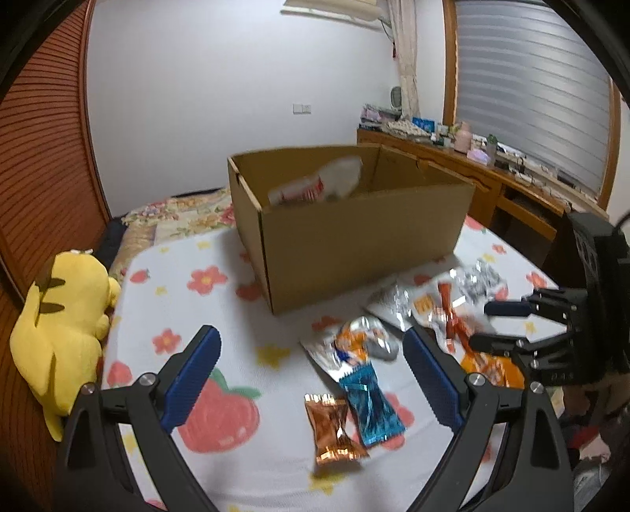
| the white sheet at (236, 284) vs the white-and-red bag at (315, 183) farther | the white sheet |
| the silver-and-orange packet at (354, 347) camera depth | 20.3 centimeters |
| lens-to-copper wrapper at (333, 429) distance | 14.0 centimeters |
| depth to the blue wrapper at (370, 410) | 15.6 centimeters |
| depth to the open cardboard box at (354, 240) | 23.0 centimeters |
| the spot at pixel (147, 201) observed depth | 169.2 centimeters |
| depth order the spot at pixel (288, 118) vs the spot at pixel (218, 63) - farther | the spot at pixel (288, 118) |
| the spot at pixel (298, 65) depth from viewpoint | 155.7 centimeters |
